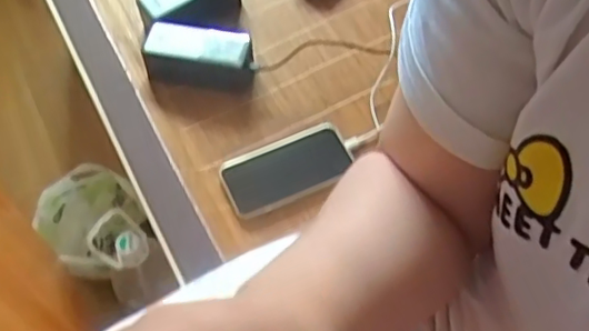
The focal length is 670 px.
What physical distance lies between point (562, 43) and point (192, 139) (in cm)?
54.8

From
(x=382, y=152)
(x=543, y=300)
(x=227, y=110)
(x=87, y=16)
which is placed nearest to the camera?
(x=543, y=300)

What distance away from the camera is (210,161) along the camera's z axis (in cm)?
76.6

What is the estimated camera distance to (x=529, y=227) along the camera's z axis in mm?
339

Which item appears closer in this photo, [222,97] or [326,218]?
[326,218]

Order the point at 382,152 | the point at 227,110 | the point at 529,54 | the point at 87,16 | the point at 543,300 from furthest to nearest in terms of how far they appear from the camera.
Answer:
the point at 87,16, the point at 227,110, the point at 382,152, the point at 543,300, the point at 529,54

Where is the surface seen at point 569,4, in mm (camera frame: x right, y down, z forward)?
(112, -65, 272)

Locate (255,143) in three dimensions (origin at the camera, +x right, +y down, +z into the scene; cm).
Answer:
(-4.6, -2.5, 77.9)

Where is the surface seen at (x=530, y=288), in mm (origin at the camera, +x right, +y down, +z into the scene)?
(127, 66, 359)

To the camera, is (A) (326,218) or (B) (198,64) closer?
(A) (326,218)

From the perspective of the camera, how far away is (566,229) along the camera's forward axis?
12.54 inches

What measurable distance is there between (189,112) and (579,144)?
558 mm

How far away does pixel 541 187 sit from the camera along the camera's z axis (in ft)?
1.056

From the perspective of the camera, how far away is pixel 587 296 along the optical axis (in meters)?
0.324

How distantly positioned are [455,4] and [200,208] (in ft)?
1.460

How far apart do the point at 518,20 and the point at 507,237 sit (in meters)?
0.117

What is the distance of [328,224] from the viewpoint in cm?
37.7

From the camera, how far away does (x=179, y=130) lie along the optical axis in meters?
0.783

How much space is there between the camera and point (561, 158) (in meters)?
0.307

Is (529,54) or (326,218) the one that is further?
(326,218)

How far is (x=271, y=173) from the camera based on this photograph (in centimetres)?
74.8

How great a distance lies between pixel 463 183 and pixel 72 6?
2.552 ft

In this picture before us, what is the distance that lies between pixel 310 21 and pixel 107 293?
58.2 centimetres
